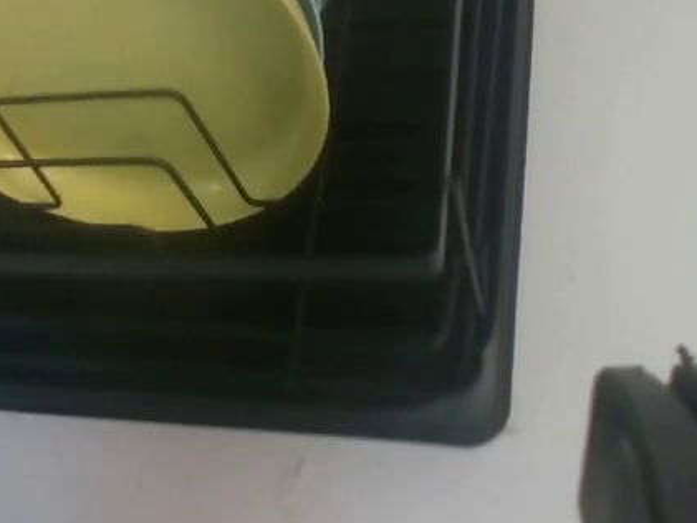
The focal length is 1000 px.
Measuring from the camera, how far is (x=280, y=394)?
0.386 metres

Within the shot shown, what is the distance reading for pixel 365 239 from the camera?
393 mm

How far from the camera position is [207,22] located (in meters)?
0.357

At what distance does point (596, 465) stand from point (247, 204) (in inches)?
12.27

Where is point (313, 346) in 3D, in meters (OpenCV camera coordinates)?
(-0.013, 0.032, 0.378)

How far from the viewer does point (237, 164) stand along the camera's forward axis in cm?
41.2

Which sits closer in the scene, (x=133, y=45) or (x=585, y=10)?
(x=133, y=45)

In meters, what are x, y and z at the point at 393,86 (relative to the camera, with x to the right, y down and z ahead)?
(0.019, -0.075, 0.430)

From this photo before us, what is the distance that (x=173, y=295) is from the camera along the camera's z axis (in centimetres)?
40.0

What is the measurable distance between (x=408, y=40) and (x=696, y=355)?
176 millimetres

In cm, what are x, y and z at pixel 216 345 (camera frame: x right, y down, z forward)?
(-5.2, 3.3, 39.3)

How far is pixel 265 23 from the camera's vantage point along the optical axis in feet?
1.155

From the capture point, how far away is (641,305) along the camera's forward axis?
0.399 metres

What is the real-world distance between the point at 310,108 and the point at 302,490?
0.147 metres

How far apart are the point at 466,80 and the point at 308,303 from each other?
4.31 inches

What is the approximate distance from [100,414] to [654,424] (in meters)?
0.349

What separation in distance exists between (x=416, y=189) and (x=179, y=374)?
0.121 metres

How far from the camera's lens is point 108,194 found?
1.423 ft

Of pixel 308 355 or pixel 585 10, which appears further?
pixel 585 10

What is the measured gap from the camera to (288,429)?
0.398 m

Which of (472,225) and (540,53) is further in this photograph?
(540,53)
